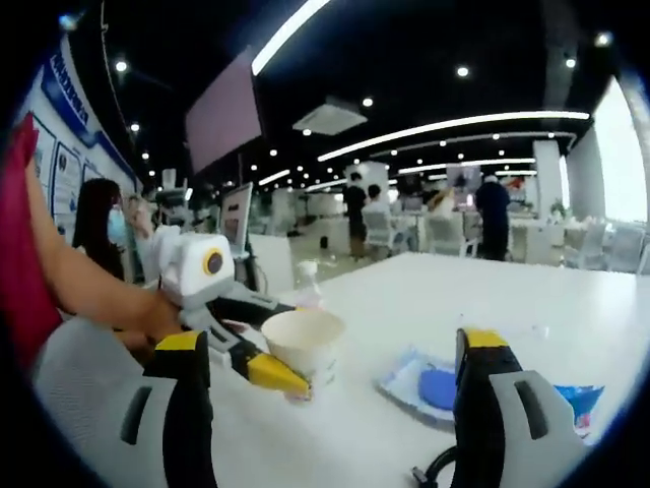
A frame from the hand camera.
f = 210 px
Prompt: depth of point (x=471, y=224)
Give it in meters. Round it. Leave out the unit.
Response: 2.34

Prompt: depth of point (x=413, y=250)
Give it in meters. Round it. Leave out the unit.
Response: 3.37

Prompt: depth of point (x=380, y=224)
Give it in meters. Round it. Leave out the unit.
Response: 2.96

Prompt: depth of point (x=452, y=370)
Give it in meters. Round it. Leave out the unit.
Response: 0.26

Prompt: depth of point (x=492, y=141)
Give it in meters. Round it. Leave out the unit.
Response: 3.99

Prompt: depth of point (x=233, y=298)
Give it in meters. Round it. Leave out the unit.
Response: 0.21

